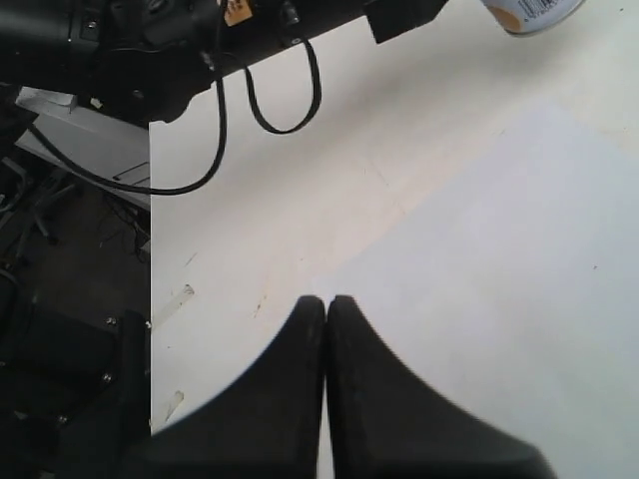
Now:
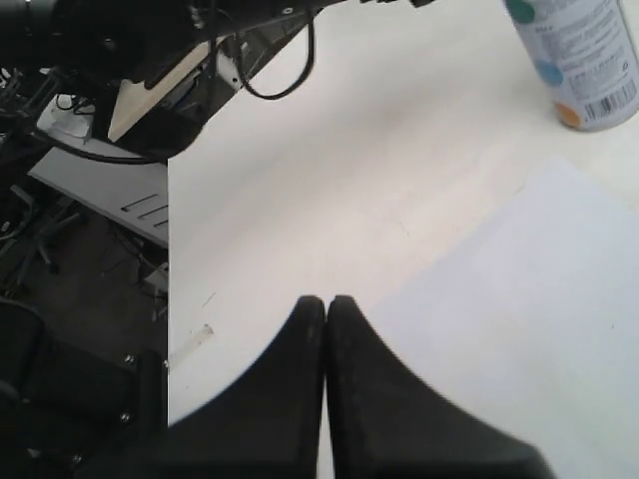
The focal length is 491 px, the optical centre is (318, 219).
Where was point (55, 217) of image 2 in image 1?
[50, 188]
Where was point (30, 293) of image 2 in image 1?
[29, 266]
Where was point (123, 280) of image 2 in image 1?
[120, 250]
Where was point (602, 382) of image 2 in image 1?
[581, 325]
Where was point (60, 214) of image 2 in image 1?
[54, 186]
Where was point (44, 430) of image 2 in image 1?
[25, 394]
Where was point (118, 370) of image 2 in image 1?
[99, 333]
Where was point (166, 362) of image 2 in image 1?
[148, 323]
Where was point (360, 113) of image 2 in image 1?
[341, 61]
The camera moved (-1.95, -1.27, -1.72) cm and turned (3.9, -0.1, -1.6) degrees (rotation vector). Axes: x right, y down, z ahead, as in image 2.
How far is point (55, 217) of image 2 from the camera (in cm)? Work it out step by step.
Match in image 1: (50, 188)
Lens distortion: small
Without the rotation = (50, 188) rotated by (-3.9, 0.1, 1.6) degrees = (52, 214)
Disparity in x = 52 - 55 = -3 px, too small to triangulate
Estimated depth ≈ 455.0 cm
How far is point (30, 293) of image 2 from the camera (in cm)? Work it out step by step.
Match in image 1: (29, 266)
Lens distortion: small
Without the rotation = (29, 266) rotated by (-3.9, 0.1, 1.6) degrees = (26, 292)
Disparity in x = 26 - 30 = -4 px, too small to triangulate
Estimated depth ≈ 382.0 cm
